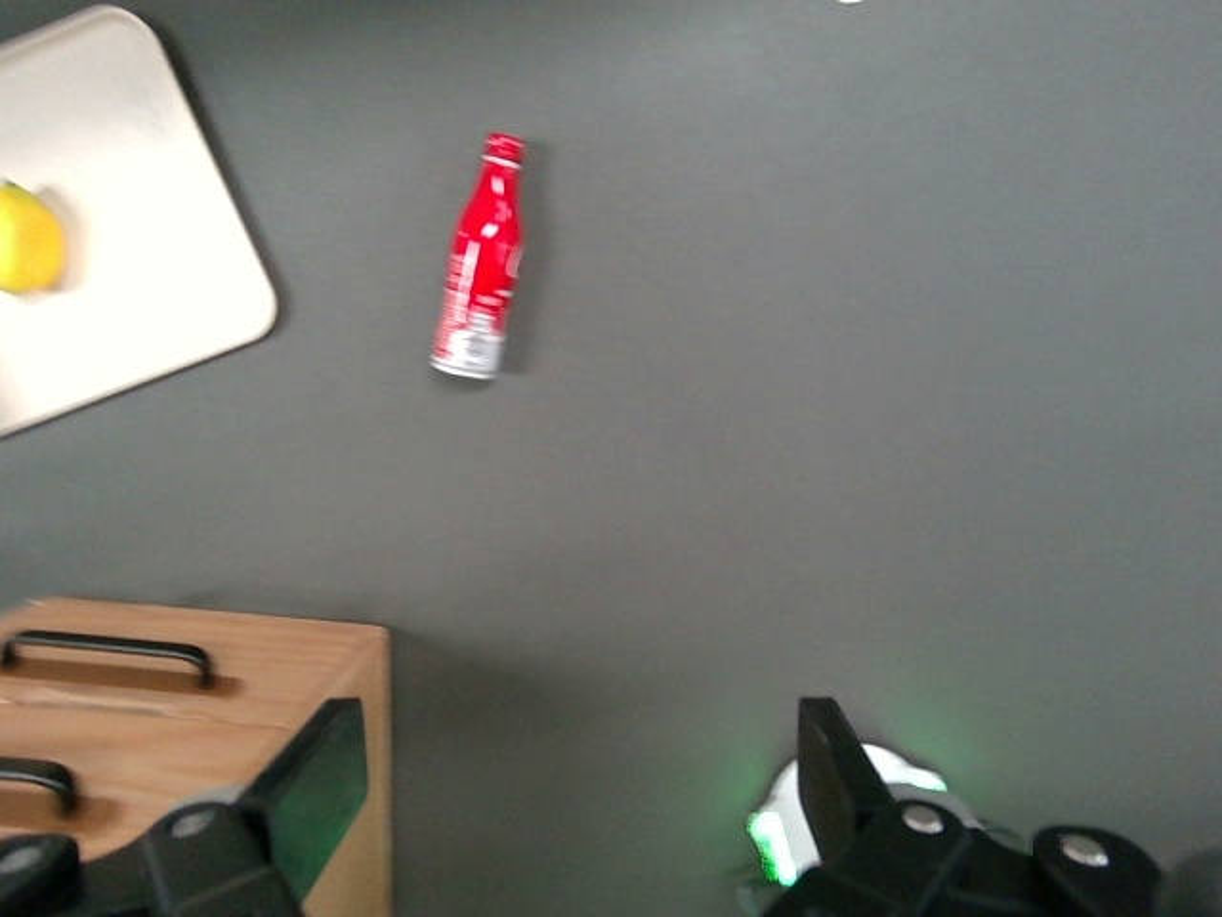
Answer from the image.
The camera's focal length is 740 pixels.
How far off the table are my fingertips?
48.9 cm
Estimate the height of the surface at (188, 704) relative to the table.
14.8 cm
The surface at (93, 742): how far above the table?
19.7 cm
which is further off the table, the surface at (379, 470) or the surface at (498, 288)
The surface at (498, 288)
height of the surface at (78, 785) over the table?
23.4 cm
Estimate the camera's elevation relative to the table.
62.8 cm
